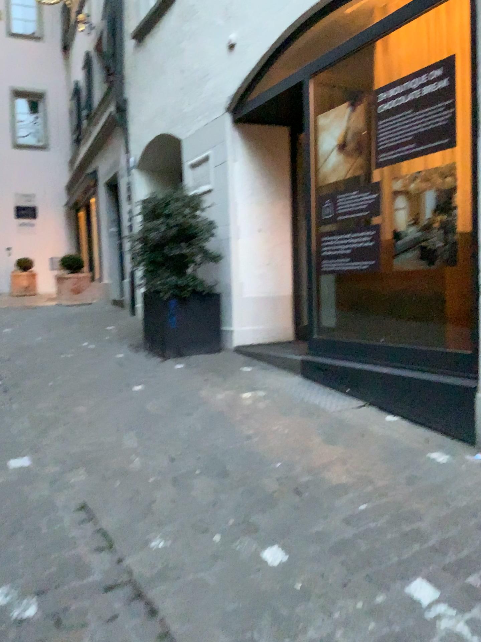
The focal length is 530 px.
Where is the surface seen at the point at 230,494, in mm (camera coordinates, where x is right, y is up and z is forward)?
(-41, -823, 2432)

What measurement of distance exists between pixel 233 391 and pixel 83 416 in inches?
42.3

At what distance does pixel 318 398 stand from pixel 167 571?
2.00m

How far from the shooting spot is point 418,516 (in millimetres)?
2244

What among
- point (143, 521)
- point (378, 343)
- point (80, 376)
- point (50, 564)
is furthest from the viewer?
point (80, 376)

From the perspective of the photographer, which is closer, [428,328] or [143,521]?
[143,521]

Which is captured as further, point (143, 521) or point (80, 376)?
point (80, 376)

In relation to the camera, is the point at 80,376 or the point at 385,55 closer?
the point at 385,55

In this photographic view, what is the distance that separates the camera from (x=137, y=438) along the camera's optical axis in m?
3.06

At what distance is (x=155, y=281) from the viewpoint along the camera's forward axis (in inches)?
197

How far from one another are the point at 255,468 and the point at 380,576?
2.99ft

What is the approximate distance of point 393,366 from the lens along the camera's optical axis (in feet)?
11.7

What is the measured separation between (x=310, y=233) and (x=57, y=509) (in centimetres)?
286

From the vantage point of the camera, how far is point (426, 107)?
331 centimetres

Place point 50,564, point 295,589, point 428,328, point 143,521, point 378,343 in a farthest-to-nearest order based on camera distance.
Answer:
1. point 378,343
2. point 428,328
3. point 143,521
4. point 50,564
5. point 295,589

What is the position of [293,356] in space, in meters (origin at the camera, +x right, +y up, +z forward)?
(0.47, -0.37, 4.68)

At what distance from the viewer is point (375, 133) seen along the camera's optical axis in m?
3.45

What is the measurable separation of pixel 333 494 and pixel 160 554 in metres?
0.84

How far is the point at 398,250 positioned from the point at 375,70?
3.97 ft

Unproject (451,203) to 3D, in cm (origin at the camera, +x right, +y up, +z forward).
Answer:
(125, 65, 313)

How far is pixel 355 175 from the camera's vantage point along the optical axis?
12.5ft

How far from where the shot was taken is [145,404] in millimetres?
3648

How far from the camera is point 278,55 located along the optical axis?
4453 mm
